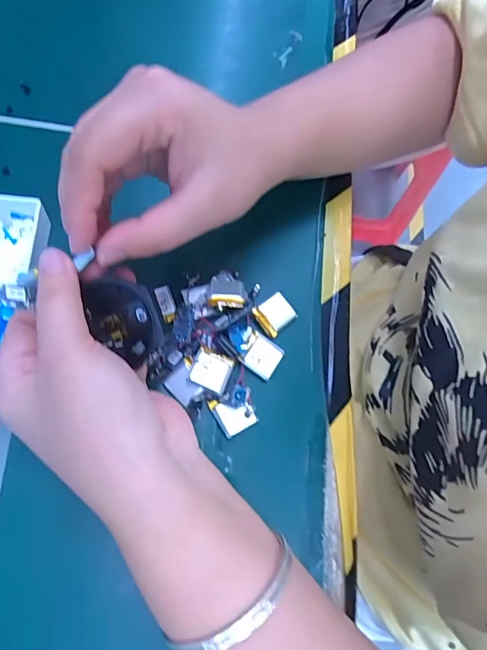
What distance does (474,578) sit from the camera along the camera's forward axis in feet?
0.78

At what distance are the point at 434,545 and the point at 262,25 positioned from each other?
1.338 feet

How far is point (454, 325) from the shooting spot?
25.7 centimetres

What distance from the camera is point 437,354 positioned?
10.32 inches

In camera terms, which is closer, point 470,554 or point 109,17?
point 470,554

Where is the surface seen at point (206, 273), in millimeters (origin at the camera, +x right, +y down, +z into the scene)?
(-27, -32, 279)

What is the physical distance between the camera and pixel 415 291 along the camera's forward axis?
355 millimetres

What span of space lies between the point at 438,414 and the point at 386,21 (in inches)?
23.24

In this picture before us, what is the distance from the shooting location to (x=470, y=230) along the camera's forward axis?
26.8cm

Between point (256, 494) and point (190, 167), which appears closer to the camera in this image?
point (190, 167)

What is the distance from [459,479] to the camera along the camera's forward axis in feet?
0.77

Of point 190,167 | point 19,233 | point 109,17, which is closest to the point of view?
point 190,167

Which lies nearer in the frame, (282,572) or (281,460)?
(282,572)

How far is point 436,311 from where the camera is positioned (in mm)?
267

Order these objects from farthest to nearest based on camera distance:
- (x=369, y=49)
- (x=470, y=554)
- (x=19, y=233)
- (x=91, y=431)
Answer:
(x=369, y=49) → (x=19, y=233) → (x=470, y=554) → (x=91, y=431)

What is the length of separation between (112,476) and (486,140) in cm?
29.6

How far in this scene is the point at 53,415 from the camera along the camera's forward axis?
156 mm

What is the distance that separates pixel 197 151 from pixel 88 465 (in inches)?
5.36

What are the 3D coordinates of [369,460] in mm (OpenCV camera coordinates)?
(96, 110, 366)

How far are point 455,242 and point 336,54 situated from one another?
0.687 feet

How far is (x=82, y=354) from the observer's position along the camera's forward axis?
0.17 meters

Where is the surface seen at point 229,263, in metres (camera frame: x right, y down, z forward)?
(-0.013, -0.039, 0.285)

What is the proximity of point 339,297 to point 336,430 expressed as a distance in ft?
0.28
